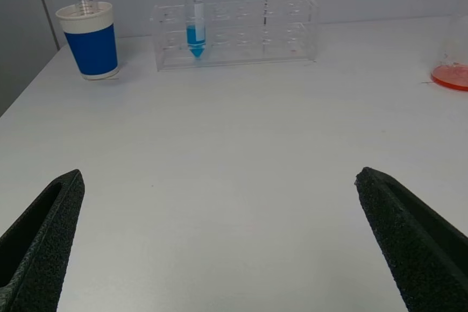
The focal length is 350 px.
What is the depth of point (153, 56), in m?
0.57
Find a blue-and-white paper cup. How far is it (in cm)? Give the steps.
Pixel: (89, 28)
Edges: (68, 44), (114, 38)
Size in the image = √((114 - 68)² + (44 - 38)²) = 46 px
Real size ≈ 6.4 cm
Distance = focal length × real size / size in the image = 350 × 6.4 / 46 = 48.7 cm
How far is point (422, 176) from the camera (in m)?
0.31
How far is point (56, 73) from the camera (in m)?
0.55
